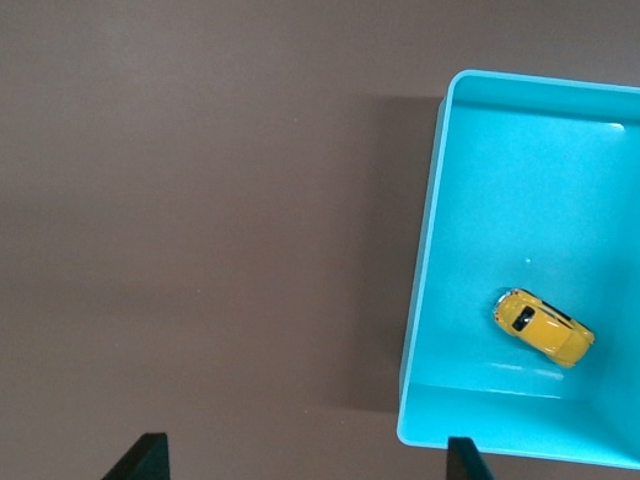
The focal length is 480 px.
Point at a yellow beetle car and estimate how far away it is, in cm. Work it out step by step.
Position in the image: (542, 327)
Edge pixels: (498, 300), (584, 353)
Size in pixels = sqrt((584 - 498)^2 + (353 - 300)^2) = 101 px
Actual size ≈ 10.1 cm
Distance from the camera = focal length * actual size / size in pixels = 480 * 10.1 / 101 = 48.0 cm
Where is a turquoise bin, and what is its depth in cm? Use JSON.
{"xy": [563, 187], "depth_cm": 46.7}
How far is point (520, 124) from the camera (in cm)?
45.2
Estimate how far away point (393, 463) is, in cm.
55.3
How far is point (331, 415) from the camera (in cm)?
54.0
